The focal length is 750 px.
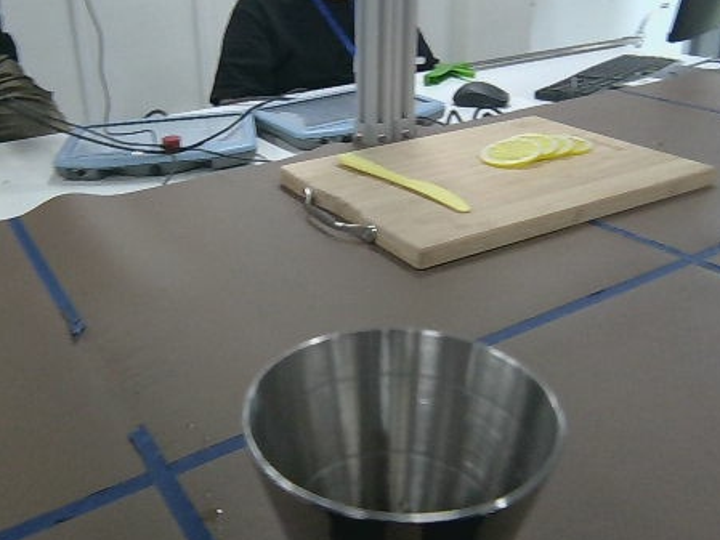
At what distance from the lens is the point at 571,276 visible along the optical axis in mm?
525

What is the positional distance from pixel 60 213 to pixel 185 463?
0.365 metres

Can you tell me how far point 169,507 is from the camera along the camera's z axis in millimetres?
329

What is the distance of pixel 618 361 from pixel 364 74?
44.0 centimetres

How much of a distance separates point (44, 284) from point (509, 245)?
0.342 meters

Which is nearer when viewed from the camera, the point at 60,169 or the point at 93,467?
the point at 93,467

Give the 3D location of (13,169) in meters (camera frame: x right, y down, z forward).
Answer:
(-0.487, -0.142, 1.027)

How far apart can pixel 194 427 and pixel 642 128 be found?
26.40 inches

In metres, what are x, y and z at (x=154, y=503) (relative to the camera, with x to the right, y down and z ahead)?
(-0.091, 0.103, 0.330)

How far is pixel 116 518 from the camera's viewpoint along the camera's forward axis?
1.056 feet

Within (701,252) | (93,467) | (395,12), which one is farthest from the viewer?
(395,12)

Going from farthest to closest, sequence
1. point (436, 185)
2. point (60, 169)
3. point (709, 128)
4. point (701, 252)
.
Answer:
point (60, 169) > point (709, 128) > point (436, 185) > point (701, 252)

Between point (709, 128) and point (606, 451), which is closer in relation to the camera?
point (606, 451)

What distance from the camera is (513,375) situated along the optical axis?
0.236 meters

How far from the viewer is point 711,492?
336 millimetres

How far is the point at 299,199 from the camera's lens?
2.196 ft

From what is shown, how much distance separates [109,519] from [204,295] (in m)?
0.204

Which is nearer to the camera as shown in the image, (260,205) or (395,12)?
(260,205)

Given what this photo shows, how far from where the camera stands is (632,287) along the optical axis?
1.671 ft

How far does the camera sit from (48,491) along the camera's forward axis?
1.105ft

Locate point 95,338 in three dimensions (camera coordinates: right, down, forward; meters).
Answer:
(-0.163, 0.042, 0.455)

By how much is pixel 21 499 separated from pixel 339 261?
279 mm

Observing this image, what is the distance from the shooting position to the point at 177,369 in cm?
42.5
